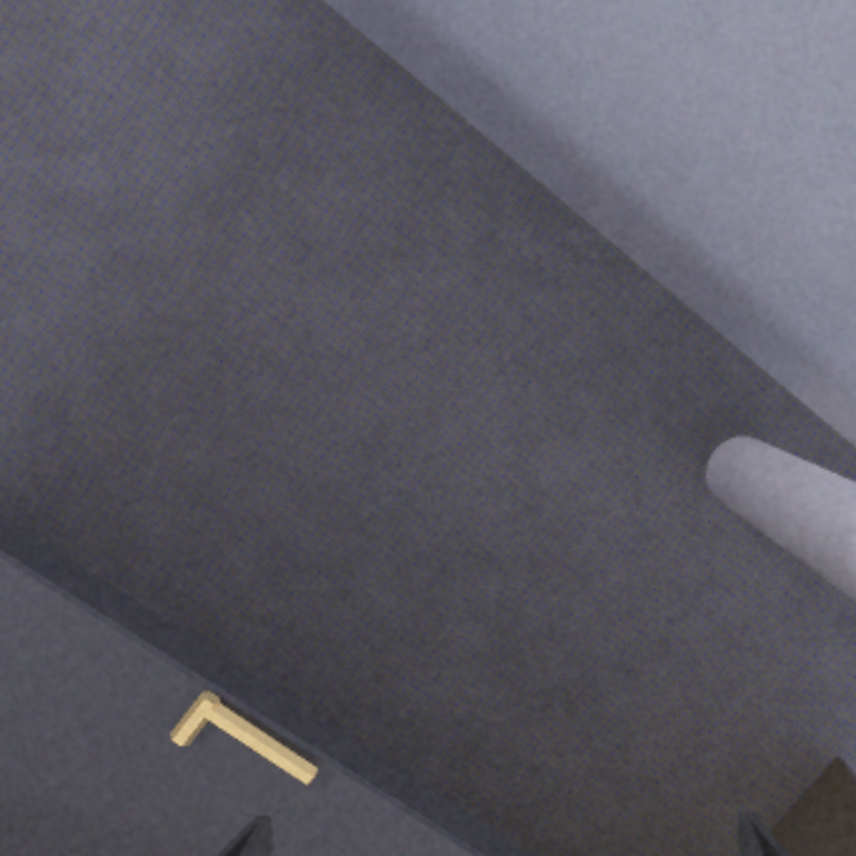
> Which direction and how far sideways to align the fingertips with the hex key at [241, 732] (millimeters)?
115 millimeters to the left.
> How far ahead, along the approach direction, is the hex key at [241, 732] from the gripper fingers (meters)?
About 0.184 meters.
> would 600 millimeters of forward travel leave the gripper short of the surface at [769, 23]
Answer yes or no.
No.
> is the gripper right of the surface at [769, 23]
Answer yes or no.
No.
